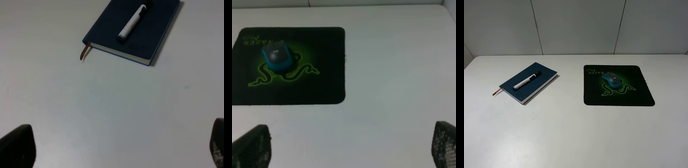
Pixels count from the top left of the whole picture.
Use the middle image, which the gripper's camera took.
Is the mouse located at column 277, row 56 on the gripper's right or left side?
left
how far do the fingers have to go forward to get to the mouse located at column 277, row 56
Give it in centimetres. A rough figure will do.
35 cm
